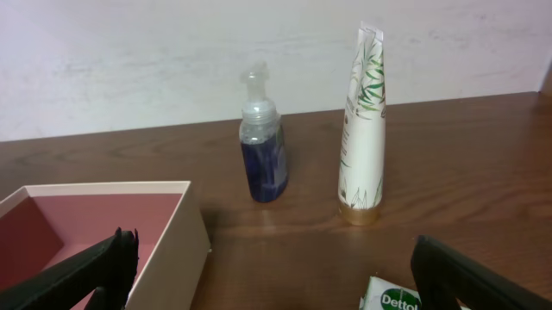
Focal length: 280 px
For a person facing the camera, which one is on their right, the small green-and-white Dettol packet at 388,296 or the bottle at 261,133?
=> The bottle.
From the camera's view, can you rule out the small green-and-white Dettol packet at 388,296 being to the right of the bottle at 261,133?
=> No.
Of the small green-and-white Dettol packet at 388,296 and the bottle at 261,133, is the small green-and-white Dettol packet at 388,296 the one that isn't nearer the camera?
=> No.
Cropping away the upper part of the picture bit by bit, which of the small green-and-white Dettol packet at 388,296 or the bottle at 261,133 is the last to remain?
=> The small green-and-white Dettol packet.
